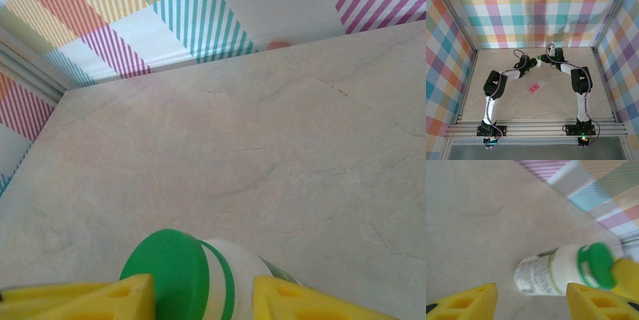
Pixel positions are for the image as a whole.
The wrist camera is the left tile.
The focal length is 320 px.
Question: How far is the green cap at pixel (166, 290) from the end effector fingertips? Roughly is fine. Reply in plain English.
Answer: roughly 1cm

